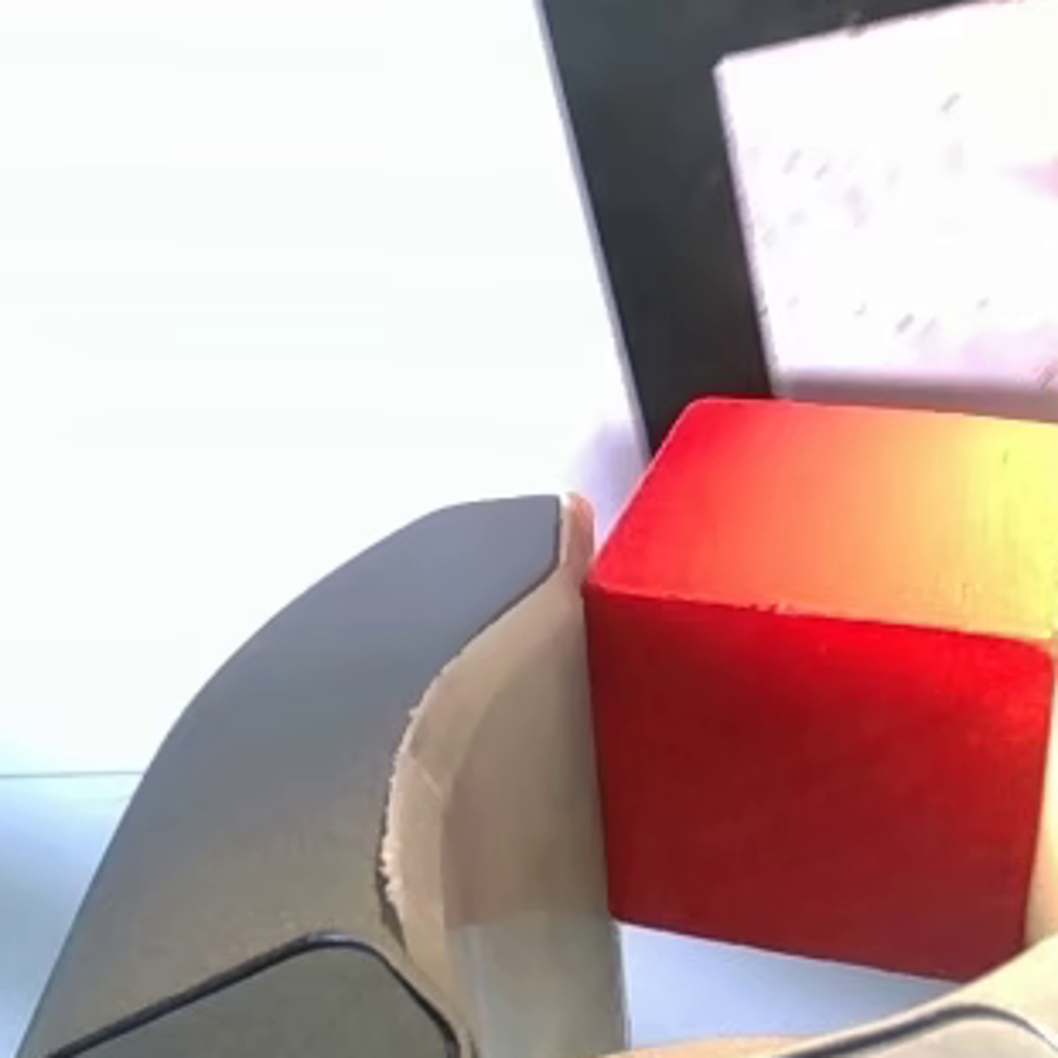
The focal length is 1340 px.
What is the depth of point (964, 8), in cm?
13.3
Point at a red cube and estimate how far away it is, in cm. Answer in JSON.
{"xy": [817, 776], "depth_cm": 11.6}
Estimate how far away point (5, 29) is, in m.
0.161
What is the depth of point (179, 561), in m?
0.200
